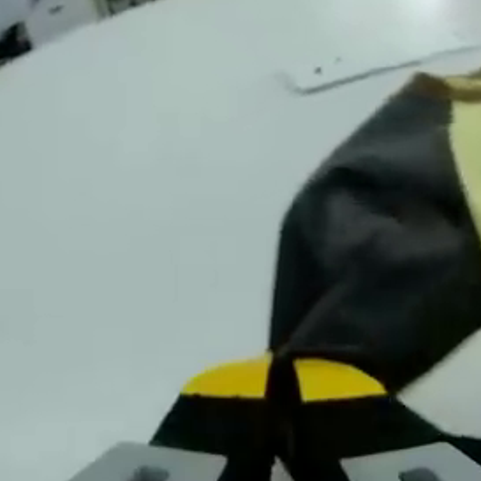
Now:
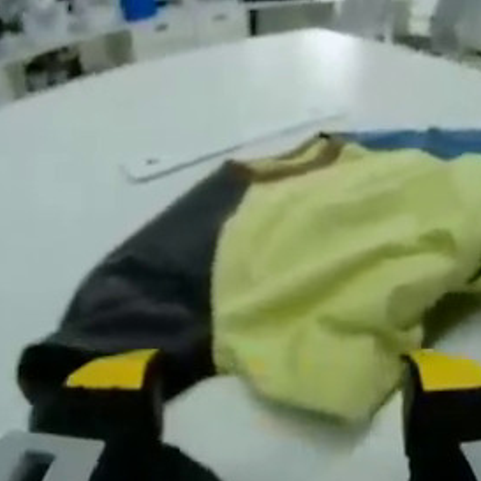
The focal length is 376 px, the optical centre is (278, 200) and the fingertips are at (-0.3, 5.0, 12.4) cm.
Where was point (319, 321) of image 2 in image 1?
out of view
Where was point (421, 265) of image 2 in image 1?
out of view
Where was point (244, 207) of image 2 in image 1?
[458, 124]
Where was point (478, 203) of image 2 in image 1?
out of view
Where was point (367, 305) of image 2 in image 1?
out of view
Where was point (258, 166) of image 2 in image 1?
[453, 83]
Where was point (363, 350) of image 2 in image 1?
out of view
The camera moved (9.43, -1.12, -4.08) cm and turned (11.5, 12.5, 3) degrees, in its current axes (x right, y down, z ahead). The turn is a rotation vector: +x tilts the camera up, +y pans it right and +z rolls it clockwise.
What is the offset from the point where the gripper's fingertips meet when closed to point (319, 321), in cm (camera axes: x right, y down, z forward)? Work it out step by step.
In image 1: out of view, so can't triangulate
Depth ≈ 19.5 cm
Right of the camera ≈ 2.2 cm
Down from the camera ≈ 6.5 cm
From the fingertips = (right, down, depth) - fingertips = (2.2, 6.5, 19.5) - (-0.3, 5.0, 12.4) = (2.5, 1.5, 7.1) cm
Is that point where the fingertips would close? no
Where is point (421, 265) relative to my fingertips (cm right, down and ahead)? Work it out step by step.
In image 1: out of view, so can't triangulate
Depth ≈ 18.8 cm
Right of the camera ≈ 7.7 cm
Down from the camera ≈ 3.4 cm
From the fingertips = (right, down, depth) - fingertips = (7.7, 3.4, 18.8) - (-0.3, 5.0, 12.4) = (8.0, -1.6, 6.4) cm
Is that point where the fingertips would close? no
